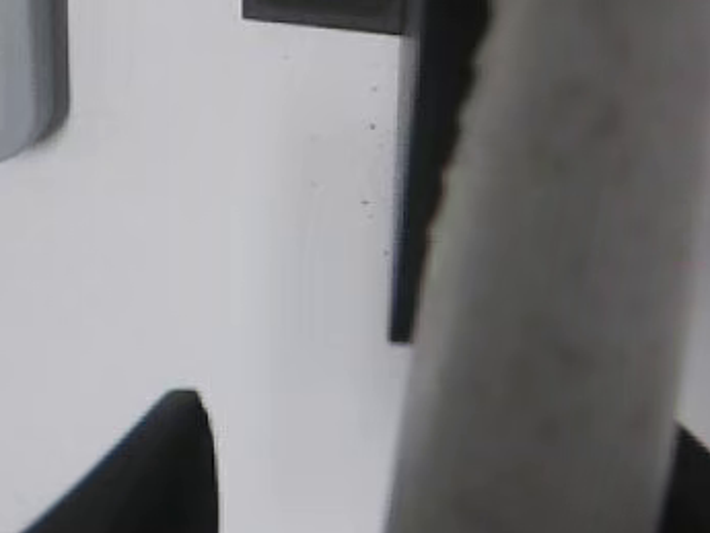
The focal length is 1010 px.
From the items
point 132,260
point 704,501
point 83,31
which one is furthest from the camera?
point 132,260

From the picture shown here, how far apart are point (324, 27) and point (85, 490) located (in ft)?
0.379

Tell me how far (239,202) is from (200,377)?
44 millimetres

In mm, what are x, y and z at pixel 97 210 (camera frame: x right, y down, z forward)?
(-52, -11, 209)

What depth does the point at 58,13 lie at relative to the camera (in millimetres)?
191

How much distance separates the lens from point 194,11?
0.189 meters

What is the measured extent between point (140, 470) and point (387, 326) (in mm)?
124

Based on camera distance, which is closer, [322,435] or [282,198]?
[282,198]

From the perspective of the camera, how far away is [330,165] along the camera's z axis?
0.664 ft

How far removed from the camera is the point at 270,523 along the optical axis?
9.69 inches

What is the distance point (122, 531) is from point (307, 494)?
0.515 feet

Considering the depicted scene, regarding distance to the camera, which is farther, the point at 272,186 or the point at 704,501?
the point at 272,186

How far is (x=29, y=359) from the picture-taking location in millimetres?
227

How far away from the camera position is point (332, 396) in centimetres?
22.8

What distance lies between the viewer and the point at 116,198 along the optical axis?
208mm

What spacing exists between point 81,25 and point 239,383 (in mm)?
83

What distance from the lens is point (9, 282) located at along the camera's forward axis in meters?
0.218

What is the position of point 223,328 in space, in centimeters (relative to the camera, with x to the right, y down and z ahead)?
(-2.8, 1.3, 22.1)

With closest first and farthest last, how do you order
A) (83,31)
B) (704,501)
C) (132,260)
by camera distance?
(704,501), (83,31), (132,260)

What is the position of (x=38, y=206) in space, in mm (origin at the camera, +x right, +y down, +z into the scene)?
(-64, -12, 210)

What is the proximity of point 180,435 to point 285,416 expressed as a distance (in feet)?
0.421

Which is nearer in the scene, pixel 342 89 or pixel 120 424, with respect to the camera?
pixel 342 89

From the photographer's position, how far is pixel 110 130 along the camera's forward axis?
201mm
